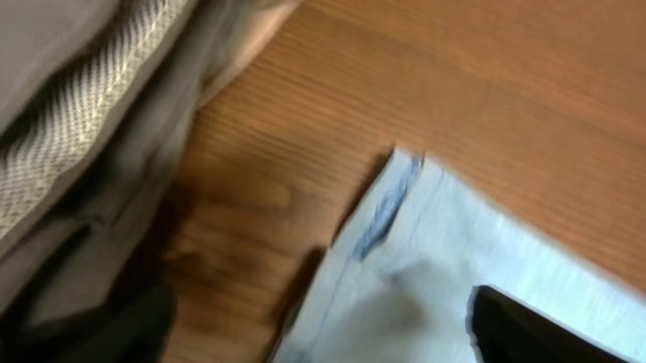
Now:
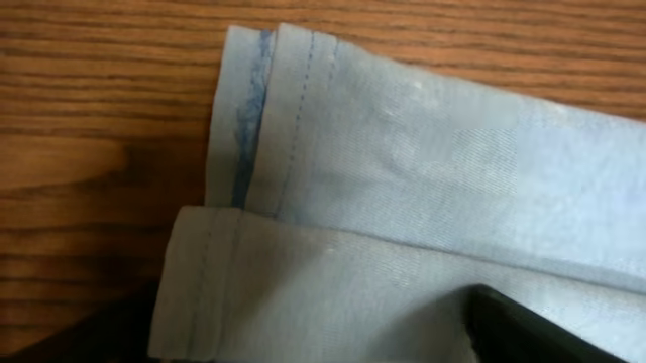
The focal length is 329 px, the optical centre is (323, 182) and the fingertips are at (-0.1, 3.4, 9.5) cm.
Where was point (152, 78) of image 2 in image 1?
[325, 157]
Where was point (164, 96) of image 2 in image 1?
[328, 171]
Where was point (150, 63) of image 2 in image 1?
[327, 148]
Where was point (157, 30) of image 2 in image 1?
[339, 131]
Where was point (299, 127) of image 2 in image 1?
[418, 224]
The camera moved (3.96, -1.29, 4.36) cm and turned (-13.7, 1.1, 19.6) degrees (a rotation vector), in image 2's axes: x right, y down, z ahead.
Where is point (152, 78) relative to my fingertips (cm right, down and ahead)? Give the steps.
In image 1: (325, 157)
Lens distortion: small
With the camera's turn undone = (325, 157) rotated by (13.7, -1.1, -19.6) degrees = (296, 78)
Parallax in x = 296 - 152 = 144 px
Pixels from centre = 296 - 323 = -27 px
Depth = (focal length * move right - pixels from centre * move ahead) / parallax = (329 * 3.96 - (-27) * 4.36) / 144 = (1302.84 - (-117.72)) / 144 = 1420.56 / 144 = 9.9 cm
Right of the camera = (x - centre x) * depth / focal length = (152 - 323) * 9.9 / 329 = -5.1 cm
Down from the camera = (y - centre y) * depth / focal length = (78 - 182) * 9.9 / 329 = -3.1 cm
Offset = (right, down, depth) - fingertips = (-5.1, -3.1, 9.9) - (-0.1, 3.4, 9.5) = (-5.0, -6.5, 0.4) cm
Between the fingers? no
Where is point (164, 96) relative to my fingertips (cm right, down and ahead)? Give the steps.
In image 1: (328, 171)
Lens distortion: small
With the camera's turn undone = (328, 171) rotated by (13.7, -1.1, -19.6) degrees = (304, 92)
Parallax in x = 304 - 164 = 140 px
Pixels from centre = 304 - 323 = -19 px
Depth = (focal length * move right - pixels from centre * move ahead) / parallax = (329 * 3.96 - (-19) * 4.36) / 140 = (1302.84 - (-82.84)) / 140 = 1385.68 / 140 = 9.9 cm
Right of the camera = (x - centre x) * depth / focal length = (164 - 323) * 9.9 / 329 = -4.8 cm
Down from the camera = (y - centre y) * depth / focal length = (96 - 182) * 9.9 / 329 = -2.6 cm
Offset = (right, down, depth) - fingertips = (-4.8, -2.6, 9.9) - (-0.1, 3.4, 9.5) = (-4.7, -6.0, 0.4) cm
Between the fingers? no
